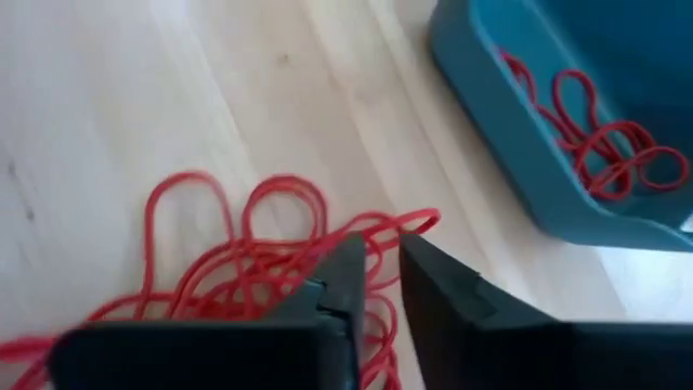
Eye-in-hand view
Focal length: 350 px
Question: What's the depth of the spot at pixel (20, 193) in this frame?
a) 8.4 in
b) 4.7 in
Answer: b

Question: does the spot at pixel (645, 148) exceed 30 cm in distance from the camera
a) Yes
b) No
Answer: b

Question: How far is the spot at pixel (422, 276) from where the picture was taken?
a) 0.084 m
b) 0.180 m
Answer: a

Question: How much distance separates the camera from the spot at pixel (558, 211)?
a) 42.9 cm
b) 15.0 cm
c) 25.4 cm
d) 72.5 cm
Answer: b

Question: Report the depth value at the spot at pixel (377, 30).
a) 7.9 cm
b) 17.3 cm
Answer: b

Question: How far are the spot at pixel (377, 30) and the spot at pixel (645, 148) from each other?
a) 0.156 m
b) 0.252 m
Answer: a

